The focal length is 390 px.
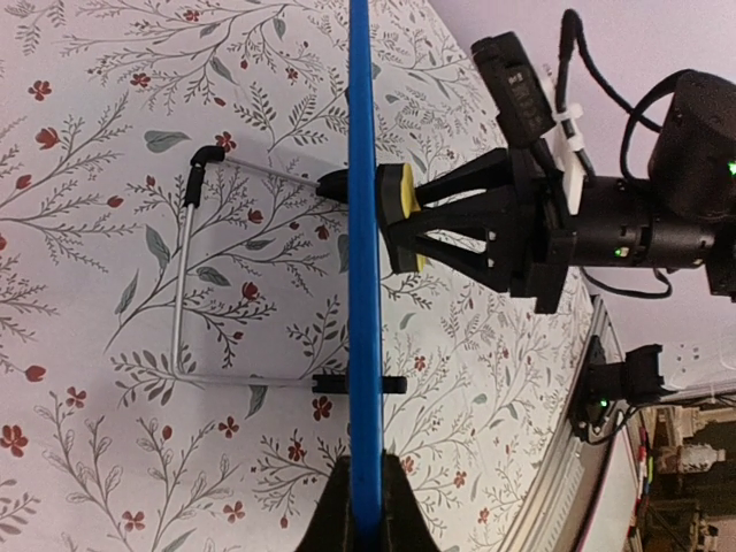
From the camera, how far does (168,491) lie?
0.587 ft

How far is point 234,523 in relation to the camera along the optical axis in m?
0.196

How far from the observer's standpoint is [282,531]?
21.2 centimetres

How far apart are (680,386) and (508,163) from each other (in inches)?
17.17

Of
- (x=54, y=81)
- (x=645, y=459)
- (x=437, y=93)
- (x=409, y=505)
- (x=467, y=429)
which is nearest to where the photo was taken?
(x=409, y=505)

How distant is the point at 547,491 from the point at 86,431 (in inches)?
19.83

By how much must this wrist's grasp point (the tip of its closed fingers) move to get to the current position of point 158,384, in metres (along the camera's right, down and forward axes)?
(-0.117, 0.012, 0.101)

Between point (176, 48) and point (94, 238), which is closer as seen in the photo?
point (94, 238)

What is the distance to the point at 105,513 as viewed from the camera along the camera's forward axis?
0.499 ft

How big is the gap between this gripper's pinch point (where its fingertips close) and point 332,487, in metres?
0.021

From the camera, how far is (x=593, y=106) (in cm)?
53.2

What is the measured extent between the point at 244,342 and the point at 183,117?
16.1cm

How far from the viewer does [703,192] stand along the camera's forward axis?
0.140 meters

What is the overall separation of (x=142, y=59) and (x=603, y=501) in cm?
85.3

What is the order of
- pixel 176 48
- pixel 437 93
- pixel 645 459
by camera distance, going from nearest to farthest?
pixel 176 48, pixel 437 93, pixel 645 459

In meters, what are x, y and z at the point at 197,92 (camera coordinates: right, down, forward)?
(-0.124, -0.132, 0.253)

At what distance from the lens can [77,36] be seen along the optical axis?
19.5 cm

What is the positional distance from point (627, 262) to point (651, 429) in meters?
0.987

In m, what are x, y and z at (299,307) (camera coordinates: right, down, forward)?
(-0.045, 0.025, 0.267)

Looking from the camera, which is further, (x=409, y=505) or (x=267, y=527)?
(x=267, y=527)

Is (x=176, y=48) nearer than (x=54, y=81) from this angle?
No

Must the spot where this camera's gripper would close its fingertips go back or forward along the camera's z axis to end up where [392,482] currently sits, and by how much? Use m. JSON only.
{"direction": "back", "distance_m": 0.017}

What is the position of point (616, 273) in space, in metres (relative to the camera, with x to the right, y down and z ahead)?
(0.491, 0.004, 0.657)

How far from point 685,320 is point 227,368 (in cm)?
83.2

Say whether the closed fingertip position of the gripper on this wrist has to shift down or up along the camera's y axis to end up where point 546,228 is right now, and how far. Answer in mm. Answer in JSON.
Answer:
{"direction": "up", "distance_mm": 74}

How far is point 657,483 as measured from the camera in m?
0.741

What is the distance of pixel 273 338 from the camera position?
0.248 m
